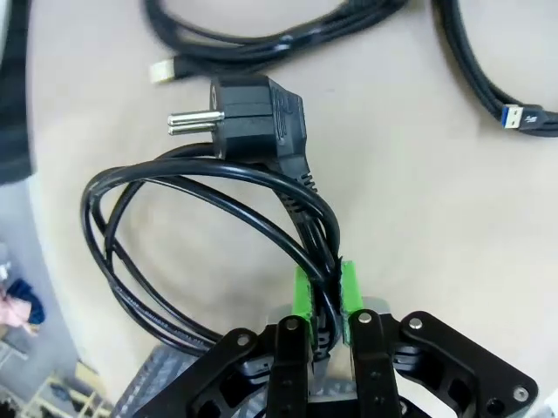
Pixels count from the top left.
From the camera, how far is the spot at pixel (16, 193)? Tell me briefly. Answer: It's roughly 55.5 inches from the lens.
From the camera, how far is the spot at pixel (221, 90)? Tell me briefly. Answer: It's roughly 4.1 inches from the lens.
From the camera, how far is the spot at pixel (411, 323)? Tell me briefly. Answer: It's roughly 4.0 inches from the lens.
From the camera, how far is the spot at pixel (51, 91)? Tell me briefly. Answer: It's roughly 6.9 inches from the lens.
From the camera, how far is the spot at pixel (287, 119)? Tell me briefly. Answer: It's roughly 4.7 inches from the lens.
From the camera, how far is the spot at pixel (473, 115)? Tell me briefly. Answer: It's roughly 6.0 inches from the lens.
